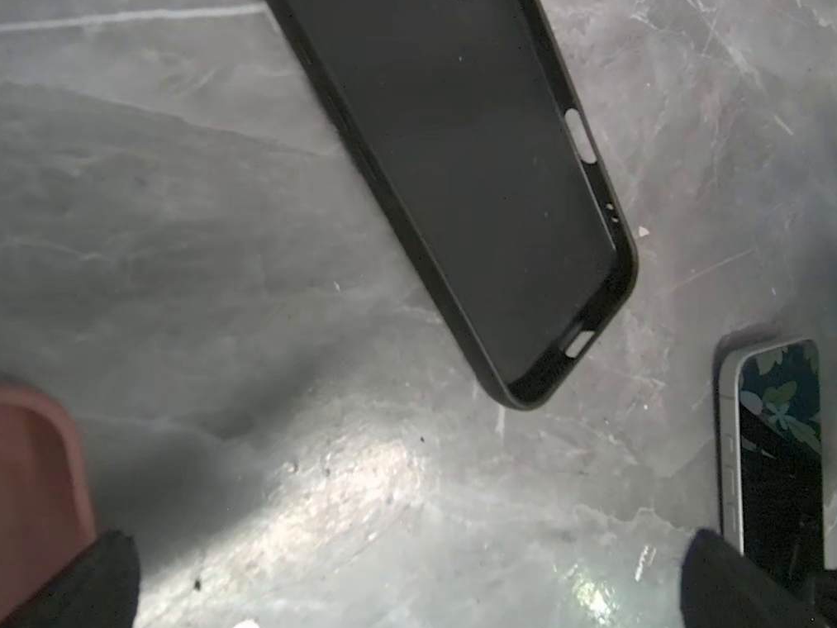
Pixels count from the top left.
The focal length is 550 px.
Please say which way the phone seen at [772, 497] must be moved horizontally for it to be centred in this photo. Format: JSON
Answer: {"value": "left"}
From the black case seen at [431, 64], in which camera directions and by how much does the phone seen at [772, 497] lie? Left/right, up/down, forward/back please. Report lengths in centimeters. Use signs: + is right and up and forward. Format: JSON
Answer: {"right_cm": 15.0, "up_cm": -15.0, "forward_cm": 7.8}
